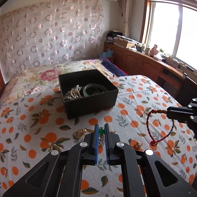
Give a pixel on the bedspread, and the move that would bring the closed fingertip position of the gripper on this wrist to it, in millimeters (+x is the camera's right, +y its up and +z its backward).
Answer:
[33,121], offset (-167, -14, -59)

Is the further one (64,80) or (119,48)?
(119,48)

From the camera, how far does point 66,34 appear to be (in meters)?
1.501

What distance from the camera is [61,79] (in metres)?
0.258

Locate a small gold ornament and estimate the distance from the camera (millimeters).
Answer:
(138, 145), 163 millimeters

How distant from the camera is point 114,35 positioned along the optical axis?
1725 mm

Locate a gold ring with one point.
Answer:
[79, 133]

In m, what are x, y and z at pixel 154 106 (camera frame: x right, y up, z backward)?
(0.186, -0.024, -0.268)

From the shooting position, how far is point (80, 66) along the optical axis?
45.30 inches

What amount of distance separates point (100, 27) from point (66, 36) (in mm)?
797

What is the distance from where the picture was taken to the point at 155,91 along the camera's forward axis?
342 mm

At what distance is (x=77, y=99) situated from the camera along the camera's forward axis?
179mm

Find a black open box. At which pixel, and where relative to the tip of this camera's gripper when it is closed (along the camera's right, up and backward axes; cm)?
[89, 100], offset (-2.2, 3.8, -6.6)

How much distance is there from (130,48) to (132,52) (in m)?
0.161

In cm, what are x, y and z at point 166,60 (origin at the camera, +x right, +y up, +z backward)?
(116.6, 68.0, -120.3)

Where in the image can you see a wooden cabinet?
(144, 63)

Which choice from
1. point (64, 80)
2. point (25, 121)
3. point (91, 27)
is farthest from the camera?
point (91, 27)

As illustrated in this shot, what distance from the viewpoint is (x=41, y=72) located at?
3.255 feet

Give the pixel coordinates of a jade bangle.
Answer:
(95, 89)

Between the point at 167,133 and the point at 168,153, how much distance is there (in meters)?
0.060

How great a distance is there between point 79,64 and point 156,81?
1134 mm

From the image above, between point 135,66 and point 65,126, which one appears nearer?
point 65,126

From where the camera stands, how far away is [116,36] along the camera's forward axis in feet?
5.637
